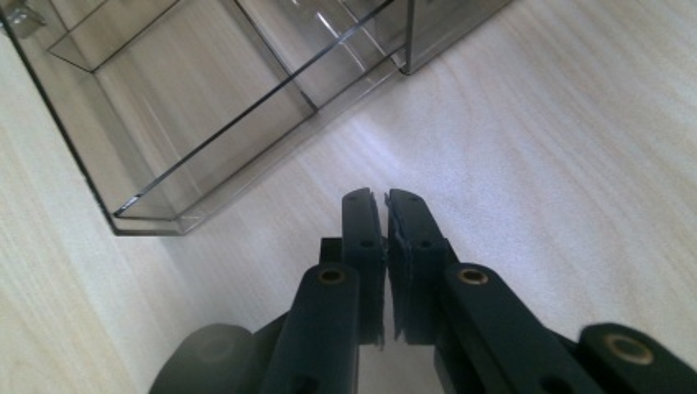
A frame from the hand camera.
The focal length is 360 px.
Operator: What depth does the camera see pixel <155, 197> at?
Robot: Roughly 110 millimetres from the viewpoint.
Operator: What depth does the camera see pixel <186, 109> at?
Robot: Roughly 134 millimetres from the viewpoint.
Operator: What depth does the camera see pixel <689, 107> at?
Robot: Roughly 108 millimetres from the viewpoint.
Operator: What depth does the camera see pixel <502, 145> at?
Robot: Roughly 116 millimetres from the viewpoint.
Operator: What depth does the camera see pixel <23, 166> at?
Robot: Roughly 143 millimetres from the viewpoint.
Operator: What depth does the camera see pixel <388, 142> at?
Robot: Roughly 122 millimetres from the viewpoint.
